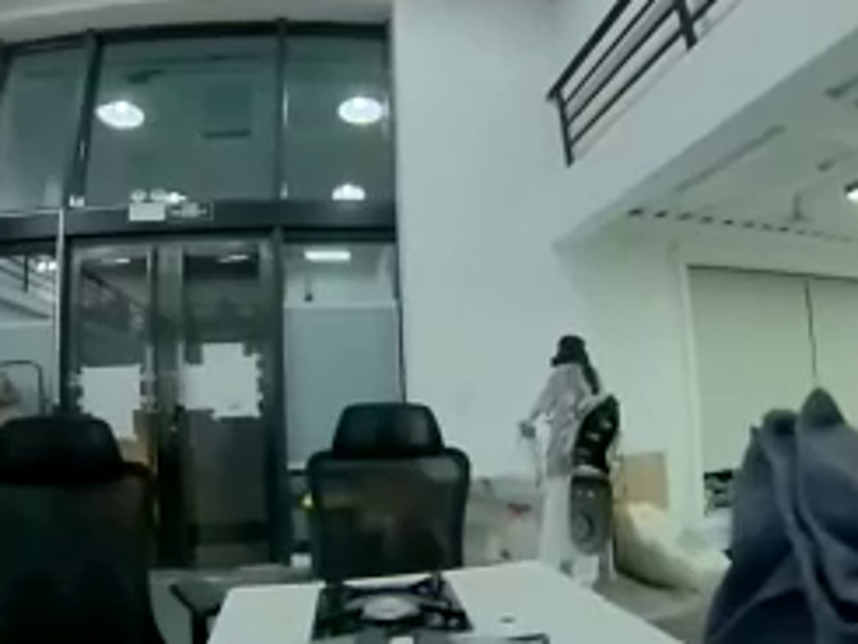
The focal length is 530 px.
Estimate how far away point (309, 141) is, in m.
3.930
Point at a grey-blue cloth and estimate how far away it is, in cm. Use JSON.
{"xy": [824, 498], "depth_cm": 15.4}
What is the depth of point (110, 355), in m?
3.582
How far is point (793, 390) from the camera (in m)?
4.202
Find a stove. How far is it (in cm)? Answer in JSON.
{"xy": [421, 603], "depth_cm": 74.3}
